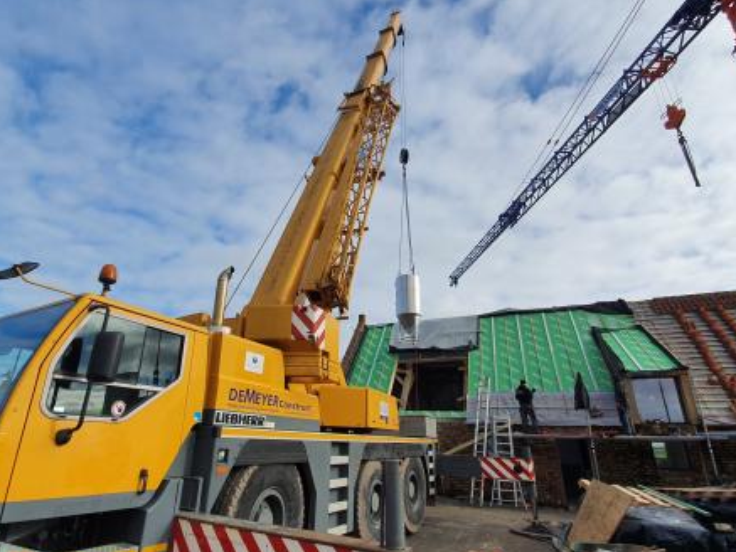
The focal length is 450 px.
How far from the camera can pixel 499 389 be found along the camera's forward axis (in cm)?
1394

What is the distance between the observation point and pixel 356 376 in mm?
15800

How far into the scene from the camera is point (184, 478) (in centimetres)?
363

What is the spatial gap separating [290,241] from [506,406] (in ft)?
31.3

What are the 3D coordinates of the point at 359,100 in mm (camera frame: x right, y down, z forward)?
(-187, -3212, 8388)

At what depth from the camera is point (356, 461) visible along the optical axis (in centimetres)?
589

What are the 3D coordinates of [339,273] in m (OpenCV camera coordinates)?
(-0.45, -0.03, 6.78)

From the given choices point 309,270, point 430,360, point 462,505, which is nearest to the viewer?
point 309,270

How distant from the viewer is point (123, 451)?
3.16m

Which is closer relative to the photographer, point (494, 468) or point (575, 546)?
point (575, 546)

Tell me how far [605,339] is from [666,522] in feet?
31.7

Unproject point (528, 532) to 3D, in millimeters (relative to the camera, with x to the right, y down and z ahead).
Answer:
(2773, 4510, 7919)

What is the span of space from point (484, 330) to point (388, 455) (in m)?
10.8

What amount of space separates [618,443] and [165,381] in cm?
1208

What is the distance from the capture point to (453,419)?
13.6 m

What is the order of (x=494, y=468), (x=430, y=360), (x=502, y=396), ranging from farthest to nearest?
(x=430, y=360), (x=502, y=396), (x=494, y=468)

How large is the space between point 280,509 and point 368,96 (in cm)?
702

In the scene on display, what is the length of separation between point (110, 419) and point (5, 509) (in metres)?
0.77

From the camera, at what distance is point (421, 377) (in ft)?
57.5

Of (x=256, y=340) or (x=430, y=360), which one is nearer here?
(x=256, y=340)

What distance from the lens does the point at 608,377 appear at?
13.2 metres

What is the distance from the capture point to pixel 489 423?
508 inches

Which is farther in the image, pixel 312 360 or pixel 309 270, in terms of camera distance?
pixel 309 270
